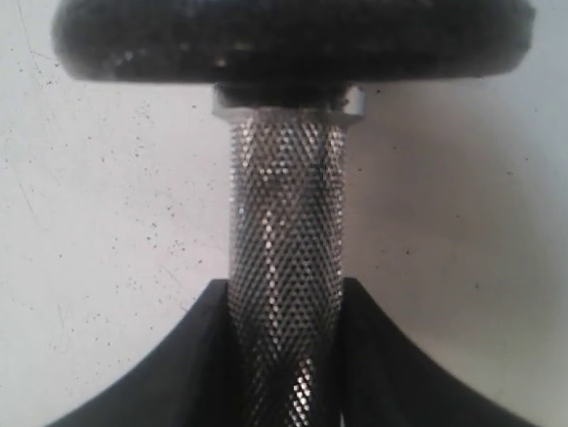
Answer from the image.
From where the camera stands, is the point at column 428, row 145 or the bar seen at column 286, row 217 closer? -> the bar seen at column 286, row 217
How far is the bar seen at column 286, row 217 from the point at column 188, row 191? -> 6.1 cm
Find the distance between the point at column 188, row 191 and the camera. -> 14.0 cm
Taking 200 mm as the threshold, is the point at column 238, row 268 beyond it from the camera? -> no
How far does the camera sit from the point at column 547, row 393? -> 12.6 cm
